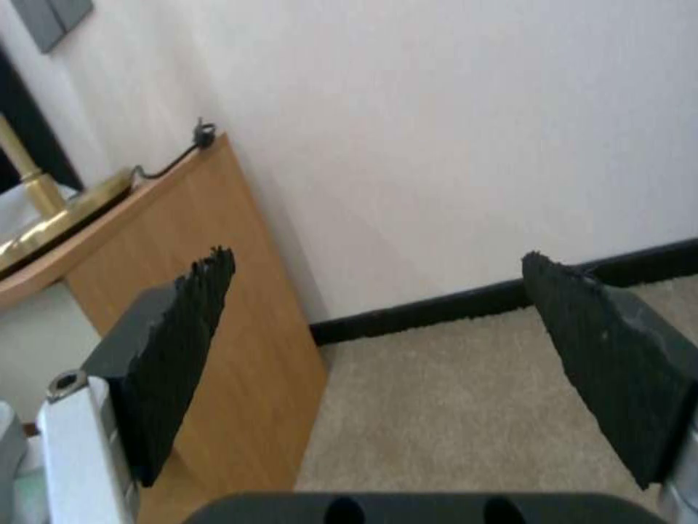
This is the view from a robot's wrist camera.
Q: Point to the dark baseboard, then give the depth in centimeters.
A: (451,302), 71.4 centimeters
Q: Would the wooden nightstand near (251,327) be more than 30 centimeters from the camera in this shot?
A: yes
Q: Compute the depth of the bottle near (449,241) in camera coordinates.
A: not in the image
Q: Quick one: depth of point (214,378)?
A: 52.3 centimeters
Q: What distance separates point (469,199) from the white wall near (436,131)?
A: 10.7 centimeters
